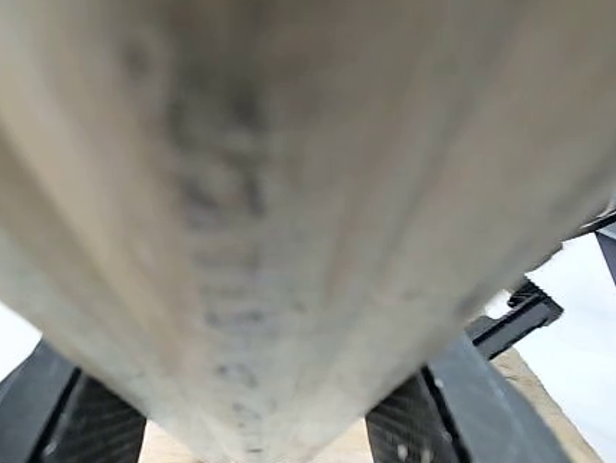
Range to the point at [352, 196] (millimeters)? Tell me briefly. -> The range from the camera to the point at [352, 196] is 38 millimeters.
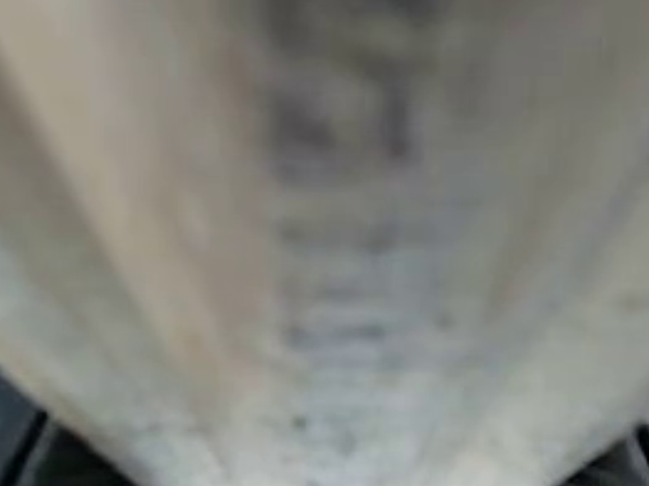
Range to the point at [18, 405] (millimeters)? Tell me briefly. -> The range from the camera to the point at [18, 405] is 66 millimeters.
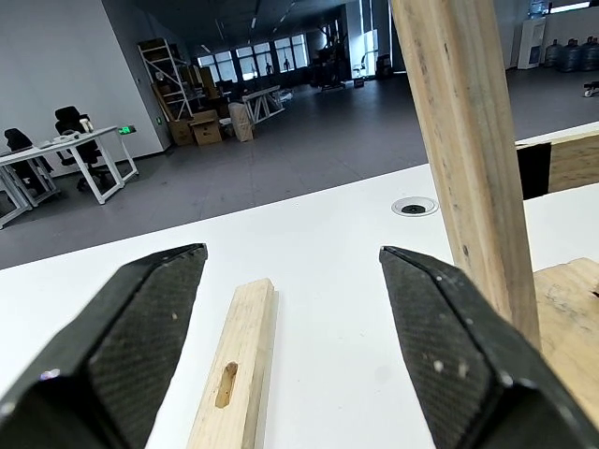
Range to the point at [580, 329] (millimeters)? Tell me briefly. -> The range from the camera to the point at [580, 329] is 174 millimeters.
